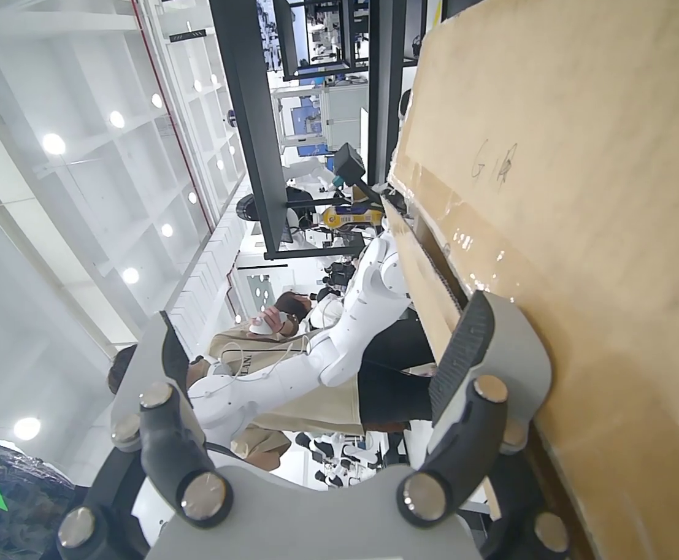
viewer distance to the point at (239, 19): 57.5 centimetres
viewer distance to the point at (340, 99): 315.1 centimetres
viewer distance to the point at (377, 96): 82.1 centimetres
viewer distance to the point at (100, 21): 348.3 centimetres
viewer distance to the point at (31, 474): 37.4 centimetres
viewer distance to the point at (224, 422): 55.9 centimetres
distance camera to the point at (62, 486): 39.5 centimetres
range the point at (340, 99) to the point at (377, 96): 274.3 centimetres
